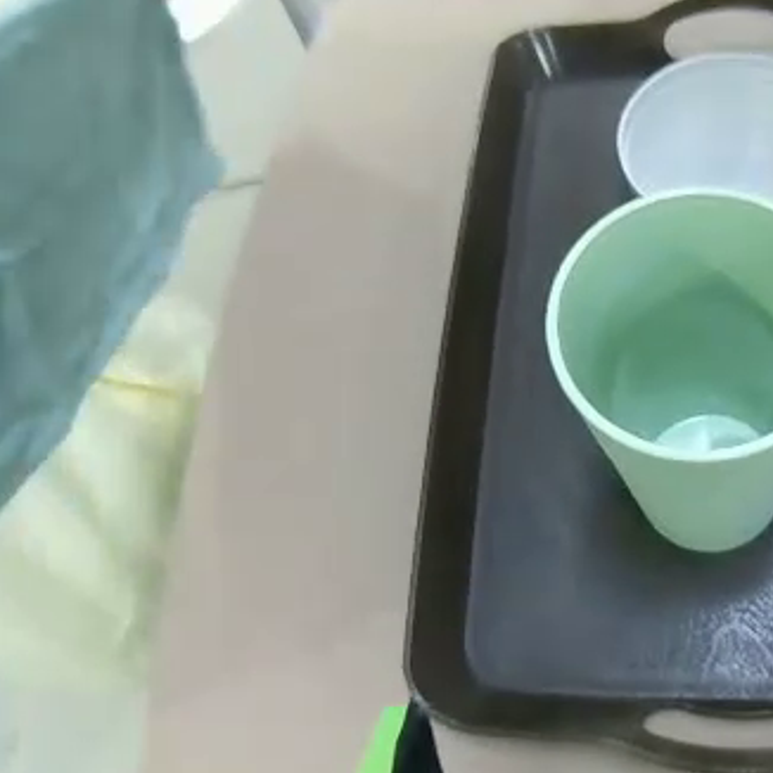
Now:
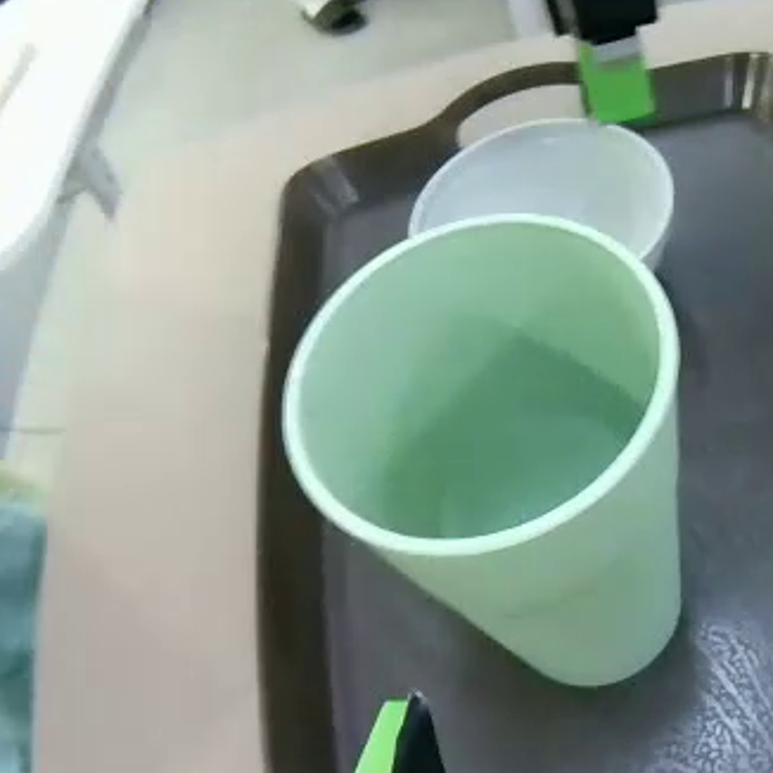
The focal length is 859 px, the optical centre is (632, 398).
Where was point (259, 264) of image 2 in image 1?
[460, 110]
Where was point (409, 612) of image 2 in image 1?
[553, 454]
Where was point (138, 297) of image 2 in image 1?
[336, 115]
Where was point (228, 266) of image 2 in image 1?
[429, 106]
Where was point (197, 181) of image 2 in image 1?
[405, 15]
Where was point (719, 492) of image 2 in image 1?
out of view
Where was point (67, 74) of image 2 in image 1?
out of view
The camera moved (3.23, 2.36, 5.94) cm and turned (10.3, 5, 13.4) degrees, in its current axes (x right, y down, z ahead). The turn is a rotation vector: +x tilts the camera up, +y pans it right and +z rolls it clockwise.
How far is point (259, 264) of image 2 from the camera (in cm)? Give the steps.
Match in image 1: (460, 110)
Lens distortion: too large to triangulate
Depth by eye ≈ 44.6 cm
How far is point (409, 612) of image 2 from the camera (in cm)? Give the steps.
Match in image 1: (553, 454)
Lens distortion: too large to triangulate
Depth by eye ≈ 32.2 cm
